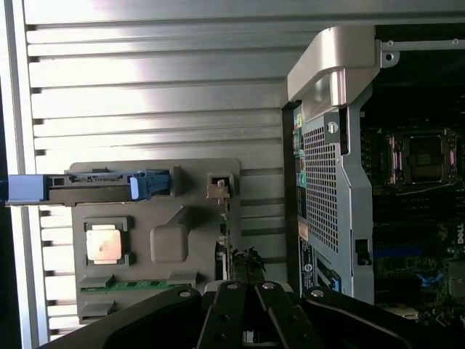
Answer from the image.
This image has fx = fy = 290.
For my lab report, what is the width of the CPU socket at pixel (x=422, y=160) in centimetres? 8.8 centimeters or so.
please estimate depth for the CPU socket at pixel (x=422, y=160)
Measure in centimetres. The camera is 36.2 centimeters from the CPU socket at pixel (x=422, y=160).
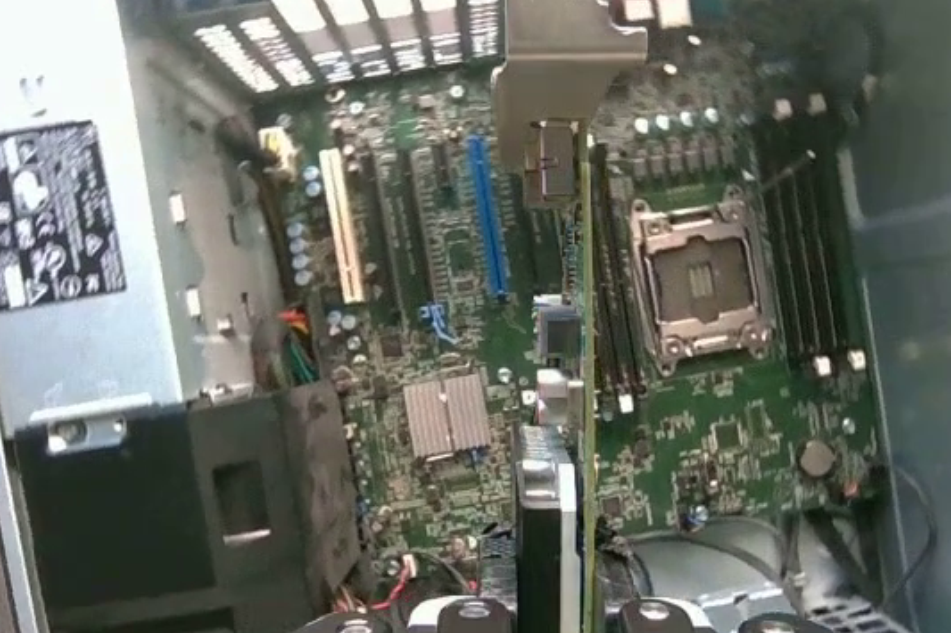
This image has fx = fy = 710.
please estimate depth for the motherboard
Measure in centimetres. The camera is 41.0 centimeters from the motherboard.
